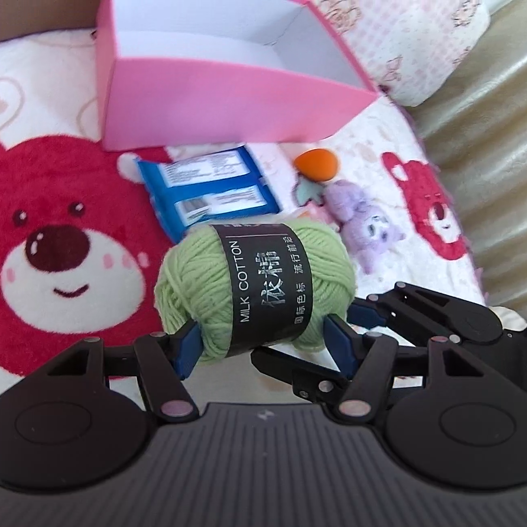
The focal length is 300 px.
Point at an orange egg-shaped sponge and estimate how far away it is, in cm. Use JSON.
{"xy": [318, 165], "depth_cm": 33.3}
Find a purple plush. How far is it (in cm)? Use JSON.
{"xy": [367, 233], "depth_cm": 31.9}
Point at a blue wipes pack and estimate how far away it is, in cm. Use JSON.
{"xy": [221, 185], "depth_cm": 26.7}
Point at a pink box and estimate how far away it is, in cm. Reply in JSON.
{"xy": [187, 72], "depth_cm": 18.1}
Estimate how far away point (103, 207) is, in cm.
22.0
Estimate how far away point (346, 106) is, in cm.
30.1
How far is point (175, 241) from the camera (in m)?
0.23
